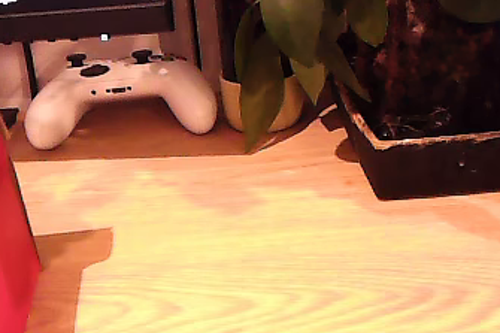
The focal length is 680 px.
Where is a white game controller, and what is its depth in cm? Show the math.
Pixel: (150, 75)
Edges: (30, 104), (210, 87)
Size in the image = √((210 − 30)² + (104 − 87)²) = 181 px
Real size ≈ 15.0 cm
Distance = focal length × real size ÷ size in the image = 680 × 15.0 ÷ 181 = 56.4 cm
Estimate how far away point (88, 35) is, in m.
0.44
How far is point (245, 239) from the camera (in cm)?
42.1
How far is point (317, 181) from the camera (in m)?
0.47
